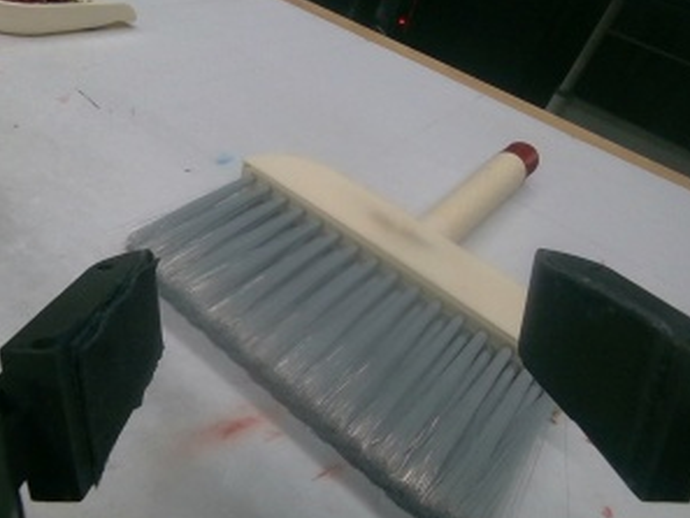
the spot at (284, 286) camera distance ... 18 cm.
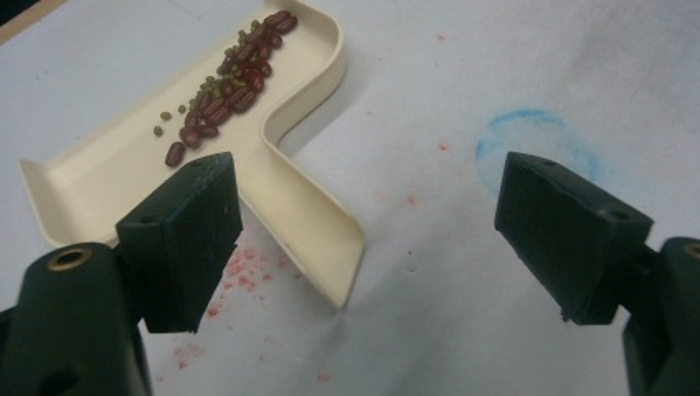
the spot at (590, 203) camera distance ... 7 cm.
